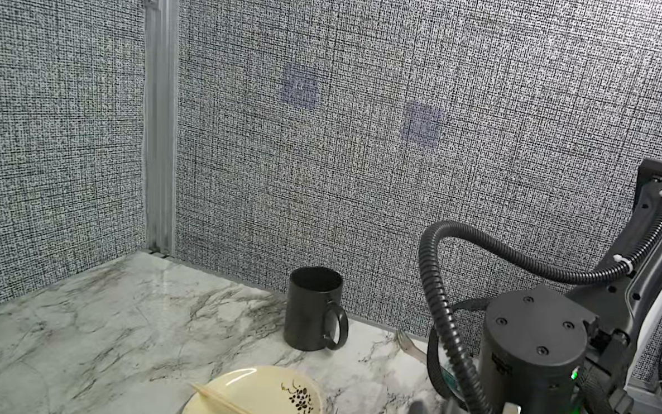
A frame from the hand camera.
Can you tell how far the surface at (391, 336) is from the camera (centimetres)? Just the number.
63.0

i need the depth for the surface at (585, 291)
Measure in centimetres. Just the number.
27.0

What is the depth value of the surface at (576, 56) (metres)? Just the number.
0.500

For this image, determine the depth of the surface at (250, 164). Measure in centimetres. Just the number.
77.7

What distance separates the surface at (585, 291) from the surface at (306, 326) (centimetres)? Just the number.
39.7

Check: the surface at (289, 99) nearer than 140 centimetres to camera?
yep

